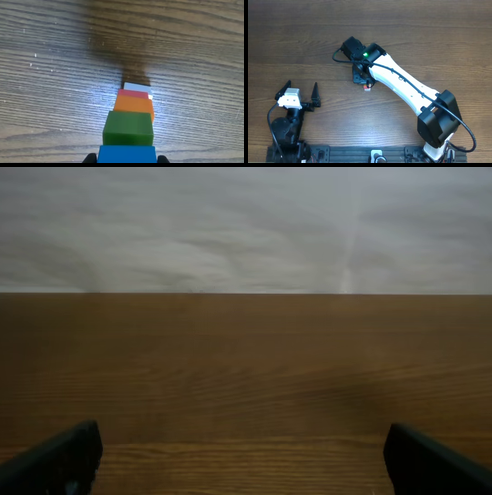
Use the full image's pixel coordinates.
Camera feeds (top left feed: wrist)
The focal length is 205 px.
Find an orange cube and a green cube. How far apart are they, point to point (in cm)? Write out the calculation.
Orange cube: at (134, 105), depth ≈ 13.5 cm
Green cube: at (128, 129), depth ≈ 10.5 cm
Offset across the image ≈ 1.3 cm
Depth offset = 13.5 - 10.5 = 3.0 cm
Straight-line distance = sqrt(offset across the image^2 + depth offset^2) = sqrt(1.3^2 + 3.0^2) = 3.3 cm
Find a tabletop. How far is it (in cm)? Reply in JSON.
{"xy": [1, 82], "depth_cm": 20.4}
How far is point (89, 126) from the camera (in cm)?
21.9
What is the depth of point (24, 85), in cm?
20.4
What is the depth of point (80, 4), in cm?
17.6
